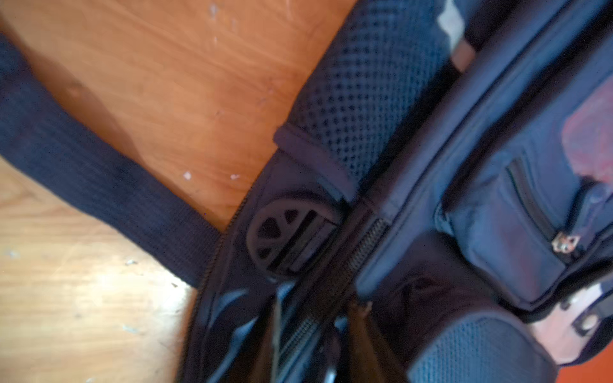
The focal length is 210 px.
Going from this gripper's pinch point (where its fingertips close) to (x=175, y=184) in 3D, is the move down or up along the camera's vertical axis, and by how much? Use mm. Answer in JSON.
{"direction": "up", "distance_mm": 51}

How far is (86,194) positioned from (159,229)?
26 millimetres

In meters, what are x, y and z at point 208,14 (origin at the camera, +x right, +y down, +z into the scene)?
(-0.039, -0.060, 0.081)

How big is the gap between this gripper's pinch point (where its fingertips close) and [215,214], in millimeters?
58

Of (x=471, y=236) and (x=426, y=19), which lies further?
(x=471, y=236)

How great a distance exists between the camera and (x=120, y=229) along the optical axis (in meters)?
0.09

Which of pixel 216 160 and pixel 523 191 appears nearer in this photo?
pixel 216 160

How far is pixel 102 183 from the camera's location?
0.263 feet

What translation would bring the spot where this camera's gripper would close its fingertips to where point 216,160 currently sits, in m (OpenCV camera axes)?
(-0.041, -0.061, 0.000)

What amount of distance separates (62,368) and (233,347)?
72 mm

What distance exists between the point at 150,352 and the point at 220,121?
108 mm

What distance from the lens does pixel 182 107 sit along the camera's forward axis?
0.09 meters

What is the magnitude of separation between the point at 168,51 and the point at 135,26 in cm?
1.1

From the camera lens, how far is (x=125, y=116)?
0.08 meters

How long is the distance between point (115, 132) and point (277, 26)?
0.07 metres

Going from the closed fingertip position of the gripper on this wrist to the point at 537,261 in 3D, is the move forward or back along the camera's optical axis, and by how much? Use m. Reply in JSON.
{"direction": "forward", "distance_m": 0.068}

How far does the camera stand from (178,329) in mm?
106

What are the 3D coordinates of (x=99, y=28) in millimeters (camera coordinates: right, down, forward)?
(-70, -48, 71)

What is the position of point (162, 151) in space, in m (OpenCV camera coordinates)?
(-0.059, -0.012, 0.086)

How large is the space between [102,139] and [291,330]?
10.0cm

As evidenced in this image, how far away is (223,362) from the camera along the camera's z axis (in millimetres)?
89

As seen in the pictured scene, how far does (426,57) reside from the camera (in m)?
0.08

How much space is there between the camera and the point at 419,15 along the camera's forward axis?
0.08 meters

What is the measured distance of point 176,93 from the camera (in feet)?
0.27
